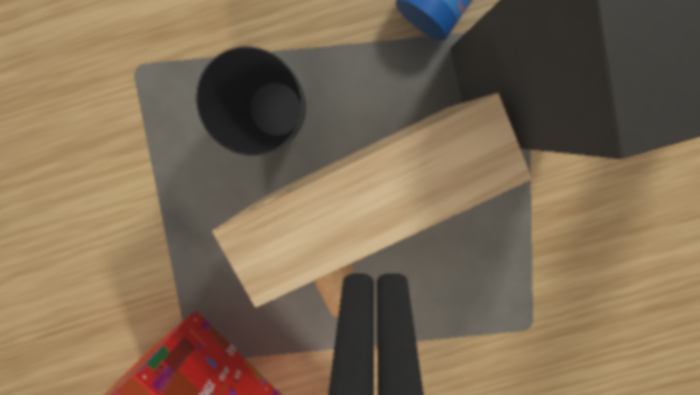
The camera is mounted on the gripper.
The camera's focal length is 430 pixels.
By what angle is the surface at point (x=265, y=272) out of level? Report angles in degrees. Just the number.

0

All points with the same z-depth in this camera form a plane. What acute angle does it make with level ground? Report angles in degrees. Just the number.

9

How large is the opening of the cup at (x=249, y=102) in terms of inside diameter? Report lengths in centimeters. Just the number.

7.1

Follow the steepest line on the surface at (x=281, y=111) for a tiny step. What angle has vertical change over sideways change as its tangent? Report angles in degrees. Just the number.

0

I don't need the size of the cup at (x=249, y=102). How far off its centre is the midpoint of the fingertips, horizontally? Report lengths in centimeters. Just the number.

11.6

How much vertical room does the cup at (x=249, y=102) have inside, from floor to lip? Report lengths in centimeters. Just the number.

9.3

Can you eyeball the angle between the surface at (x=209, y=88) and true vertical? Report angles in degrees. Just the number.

3

